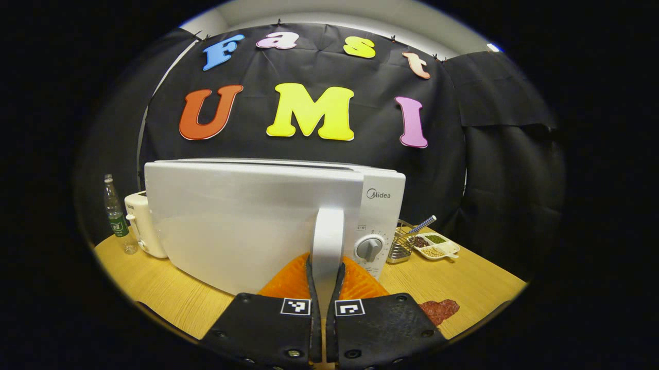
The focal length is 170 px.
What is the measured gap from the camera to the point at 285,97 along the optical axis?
55.9 cm

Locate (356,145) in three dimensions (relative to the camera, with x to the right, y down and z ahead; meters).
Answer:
(0.119, -0.192, 0.636)

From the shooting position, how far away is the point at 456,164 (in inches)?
26.65

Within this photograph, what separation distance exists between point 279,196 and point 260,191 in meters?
0.016

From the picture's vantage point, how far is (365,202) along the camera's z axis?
0.185m

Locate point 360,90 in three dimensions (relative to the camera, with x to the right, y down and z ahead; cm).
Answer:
(15.1, -49.4, 60.8)

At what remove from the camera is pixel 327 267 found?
0.109 m

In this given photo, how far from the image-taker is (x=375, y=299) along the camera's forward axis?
6.4 centimetres

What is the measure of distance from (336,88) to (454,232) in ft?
3.484

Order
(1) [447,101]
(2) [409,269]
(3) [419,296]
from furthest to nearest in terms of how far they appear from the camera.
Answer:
1. (1) [447,101]
2. (2) [409,269]
3. (3) [419,296]

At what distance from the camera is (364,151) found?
640mm

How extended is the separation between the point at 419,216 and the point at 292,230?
742 millimetres

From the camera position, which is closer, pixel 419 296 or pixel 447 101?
pixel 419 296

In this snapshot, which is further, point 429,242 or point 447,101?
point 447,101

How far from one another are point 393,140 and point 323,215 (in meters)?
0.641

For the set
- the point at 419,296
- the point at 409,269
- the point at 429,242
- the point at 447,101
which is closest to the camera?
the point at 419,296

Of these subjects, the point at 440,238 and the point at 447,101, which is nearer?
the point at 440,238

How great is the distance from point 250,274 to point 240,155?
0.538 metres

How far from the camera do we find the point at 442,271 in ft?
0.833

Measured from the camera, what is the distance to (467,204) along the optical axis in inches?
25.63

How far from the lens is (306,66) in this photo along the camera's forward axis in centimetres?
54.7

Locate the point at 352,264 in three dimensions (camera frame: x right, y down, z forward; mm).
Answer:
(20, 69, 116)

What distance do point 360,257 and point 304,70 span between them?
79.5 centimetres
